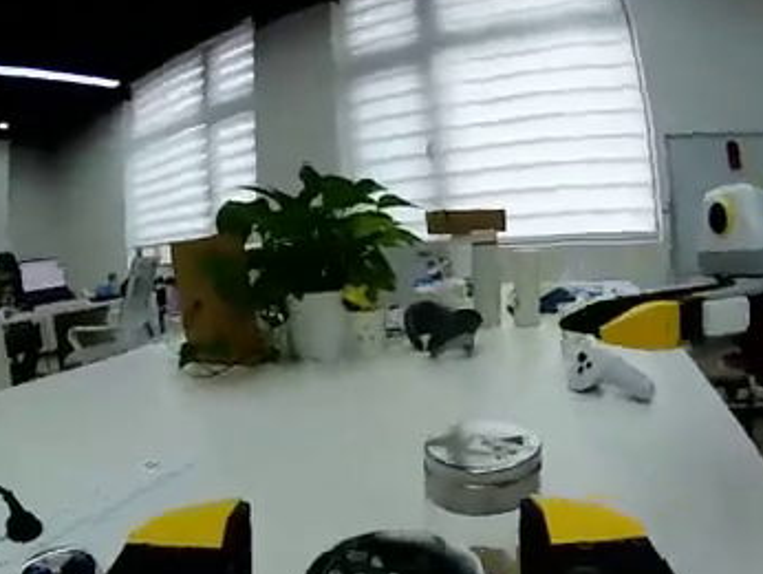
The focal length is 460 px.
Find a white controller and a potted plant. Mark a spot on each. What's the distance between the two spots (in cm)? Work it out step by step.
White controller: at (592, 369), depth ≈ 56.5 cm
Potted plant: at (318, 239), depth ≈ 81.0 cm
Offset across the image ≈ 43.9 cm
Depth offset = 81.0 - 56.5 = 24.5 cm
Straight-line distance = sqrt(offset across the image^2 + depth offset^2) = sqrt(43.9^2 + 24.5^2) = 50.3 cm
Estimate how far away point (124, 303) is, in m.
2.148
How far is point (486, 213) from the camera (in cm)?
174.8
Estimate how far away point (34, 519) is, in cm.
27.5
